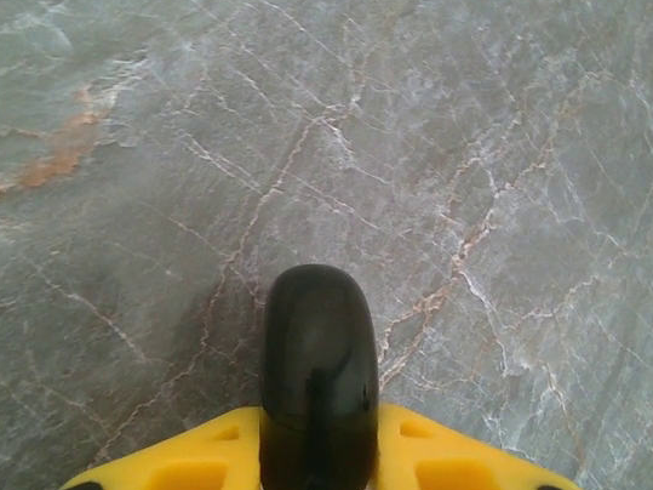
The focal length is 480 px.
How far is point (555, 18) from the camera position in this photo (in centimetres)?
20.2

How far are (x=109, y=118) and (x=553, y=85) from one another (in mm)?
169

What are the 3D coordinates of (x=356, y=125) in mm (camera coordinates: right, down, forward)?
(9, -35, 143)

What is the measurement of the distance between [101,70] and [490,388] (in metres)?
0.145

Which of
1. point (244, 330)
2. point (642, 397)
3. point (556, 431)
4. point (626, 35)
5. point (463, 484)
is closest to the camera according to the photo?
point (463, 484)

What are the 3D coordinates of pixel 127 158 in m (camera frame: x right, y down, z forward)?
(-0.046, -0.020, 0.109)

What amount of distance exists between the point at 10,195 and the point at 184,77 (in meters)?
0.049

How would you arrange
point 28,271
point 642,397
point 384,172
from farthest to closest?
1. point 642,397
2. point 384,172
3. point 28,271

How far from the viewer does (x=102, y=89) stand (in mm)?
108

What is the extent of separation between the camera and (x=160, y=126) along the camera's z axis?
0.113m

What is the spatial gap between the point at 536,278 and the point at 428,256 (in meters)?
0.051

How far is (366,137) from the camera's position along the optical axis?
144mm

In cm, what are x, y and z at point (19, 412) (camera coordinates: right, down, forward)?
(-6.1, 3.3, 9.2)

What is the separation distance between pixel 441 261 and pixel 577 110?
103 mm

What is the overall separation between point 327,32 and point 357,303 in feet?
0.300

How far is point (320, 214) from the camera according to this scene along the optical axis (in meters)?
0.133

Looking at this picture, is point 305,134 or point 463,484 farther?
point 305,134

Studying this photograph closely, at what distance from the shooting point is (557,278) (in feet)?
0.594

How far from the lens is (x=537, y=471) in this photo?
0.216ft

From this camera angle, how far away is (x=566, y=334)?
179mm

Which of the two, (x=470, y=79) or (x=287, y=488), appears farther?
(x=470, y=79)

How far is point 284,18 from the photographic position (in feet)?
0.443
